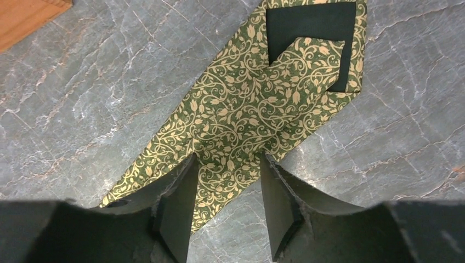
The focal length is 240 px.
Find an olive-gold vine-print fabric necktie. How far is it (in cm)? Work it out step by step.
Position in the image: (257, 103)
Edge pixels: (200, 76), (290, 149)
Size in the image = sqrt((290 - 200)**2 + (149 - 76)**2) = 116 px
True size ~ 7.5 cm
Depth = focal length * true size / size in the image = 240 * 7.5 / 116 = 15.5 cm
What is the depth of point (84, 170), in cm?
18.2
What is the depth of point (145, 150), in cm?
16.7
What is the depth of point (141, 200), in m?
0.077
